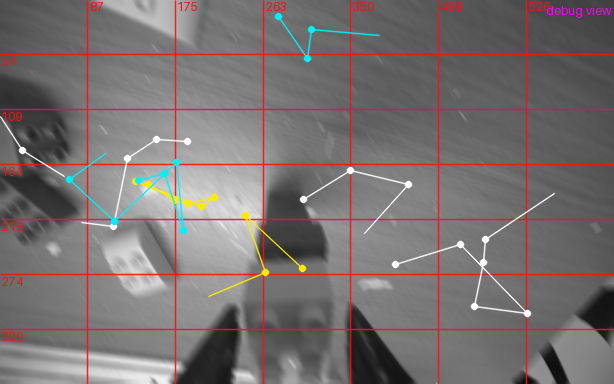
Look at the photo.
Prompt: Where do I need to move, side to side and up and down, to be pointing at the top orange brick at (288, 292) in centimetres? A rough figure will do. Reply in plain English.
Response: Getting the TCP in line with the top orange brick at (288, 292) takes 0cm to the left and 3cm up.

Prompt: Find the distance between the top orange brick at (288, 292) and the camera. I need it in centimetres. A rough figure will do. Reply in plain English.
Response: The top orange brick at (288, 292) has a depth from the camera of 7cm.

